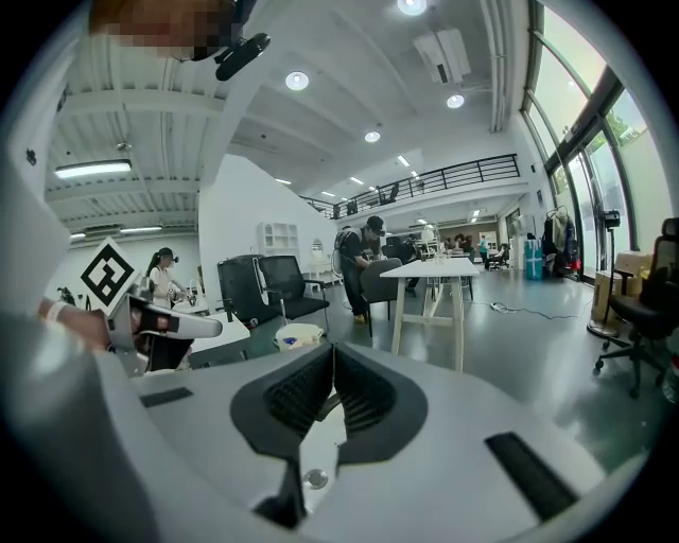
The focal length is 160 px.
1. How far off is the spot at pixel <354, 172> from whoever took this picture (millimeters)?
Roughly 6646 mm
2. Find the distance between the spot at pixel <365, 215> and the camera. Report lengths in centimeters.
Roughly 629.9 cm
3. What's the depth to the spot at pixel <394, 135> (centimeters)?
Roughly 454.4 cm
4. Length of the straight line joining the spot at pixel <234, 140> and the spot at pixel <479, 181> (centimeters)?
Roughly 821.1 cm
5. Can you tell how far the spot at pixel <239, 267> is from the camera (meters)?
Roughly 2.033 m
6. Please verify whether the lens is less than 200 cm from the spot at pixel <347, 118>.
No
